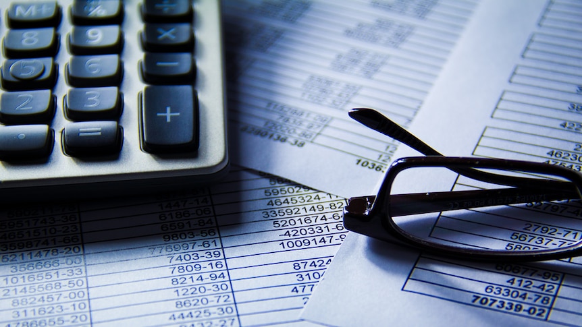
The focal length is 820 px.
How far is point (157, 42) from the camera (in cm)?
23.9
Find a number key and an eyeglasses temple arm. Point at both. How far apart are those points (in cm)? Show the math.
Number key: pixel (93, 104), depth ~ 22.2 cm
Eyeglasses temple arm: pixel (426, 150), depth ~ 21.4 cm
Difference in the image plane ~ 9.0 cm
Depth difference = 22.2 - 21.4 = 0.8 cm
Total distance = sqrt(difference in the image plane**2 + depth difference**2) = sqrt(9.0**2 + 0.8**2) = 9.0 cm
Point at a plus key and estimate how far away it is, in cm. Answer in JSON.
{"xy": [169, 119], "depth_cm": 22.1}
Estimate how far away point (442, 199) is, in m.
0.210
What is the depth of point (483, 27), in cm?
27.2
